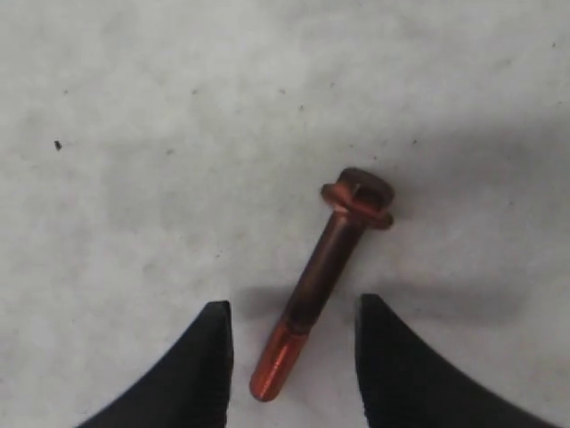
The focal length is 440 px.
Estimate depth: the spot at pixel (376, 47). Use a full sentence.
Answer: The spot at pixel (376, 47) has a depth from the camera of 0.113 m.
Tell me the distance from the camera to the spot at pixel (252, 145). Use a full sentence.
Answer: Measured from the camera, the spot at pixel (252, 145) is 0.122 m away.
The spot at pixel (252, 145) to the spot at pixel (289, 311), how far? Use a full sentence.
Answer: The Euclidean distance from the spot at pixel (252, 145) to the spot at pixel (289, 311) measures 0.049 m.
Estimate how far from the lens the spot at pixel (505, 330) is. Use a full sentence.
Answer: The depth at the spot at pixel (505, 330) is 0.125 m.
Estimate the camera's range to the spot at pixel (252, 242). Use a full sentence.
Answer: The spot at pixel (252, 242) is at a depth of 0.126 m.
